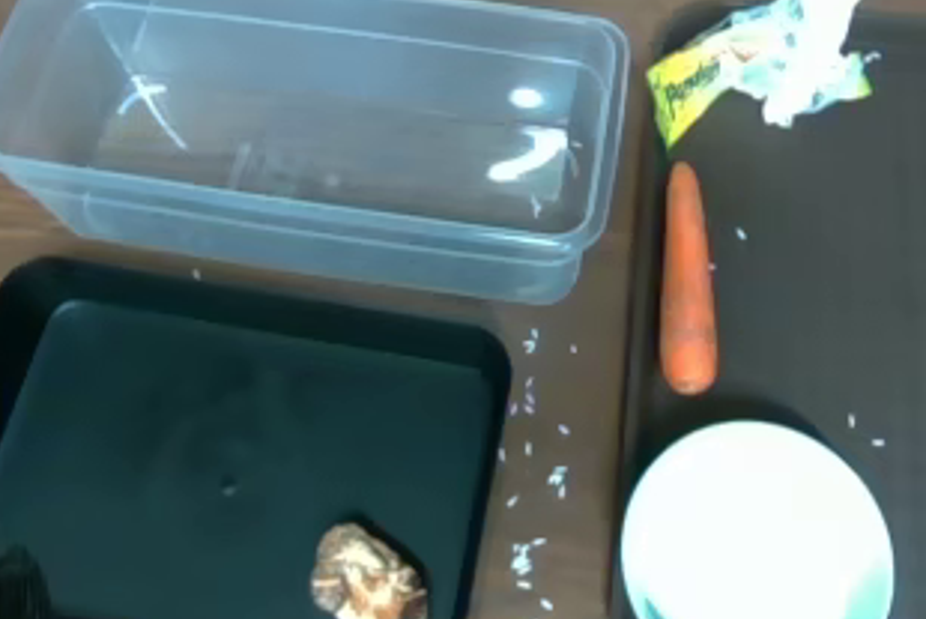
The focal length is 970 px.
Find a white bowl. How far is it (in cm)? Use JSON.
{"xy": [754, 548], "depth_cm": 45.8}
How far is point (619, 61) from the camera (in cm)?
48.4
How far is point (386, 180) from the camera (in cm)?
56.5
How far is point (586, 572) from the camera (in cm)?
47.1
